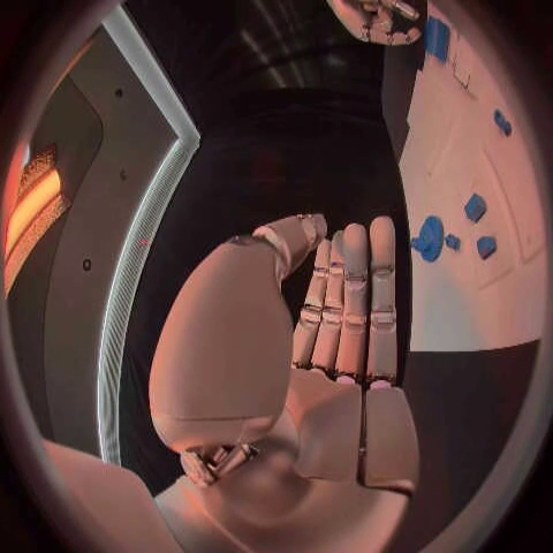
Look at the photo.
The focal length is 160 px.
Out of point (139, 308) and point (312, 152), the one further from the camera is point (139, 308).
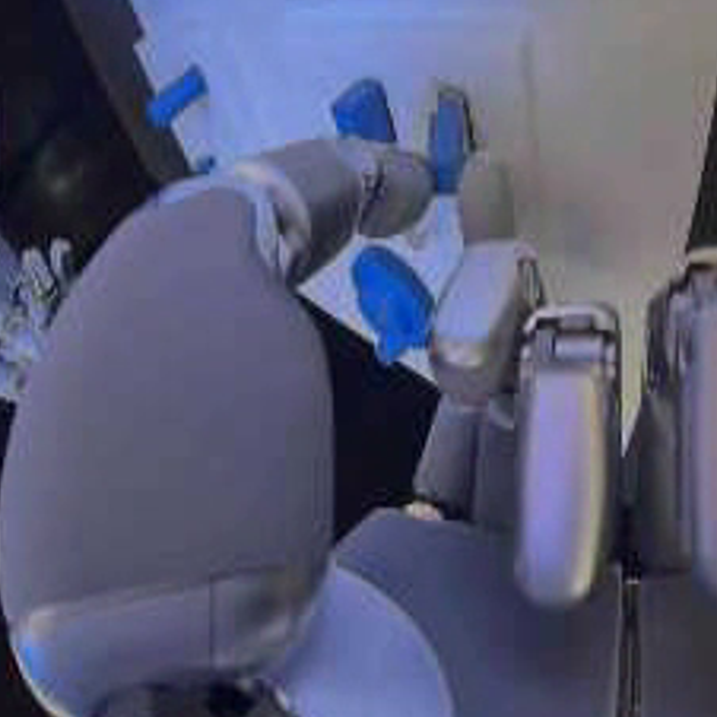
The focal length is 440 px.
Out of point (312, 61) and point (604, 242), the one further from the camera is point (312, 61).
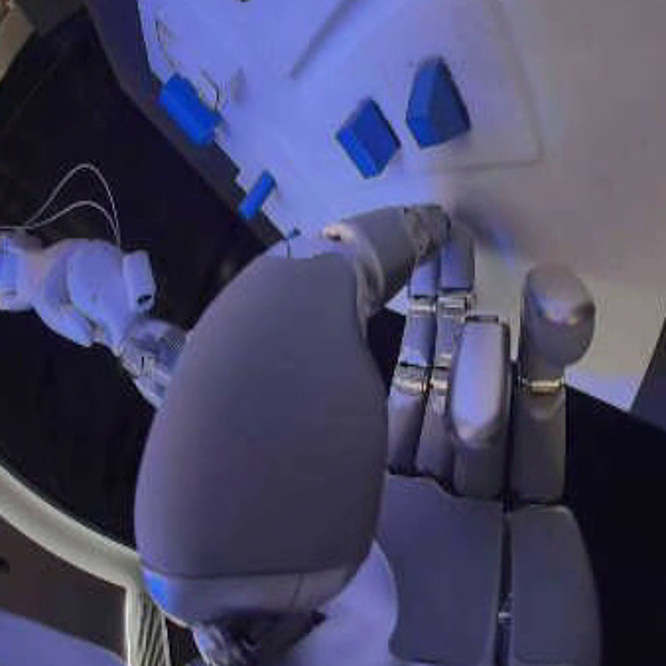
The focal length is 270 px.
Out of point (462, 158) and point (558, 133), the one further from the camera is point (462, 158).
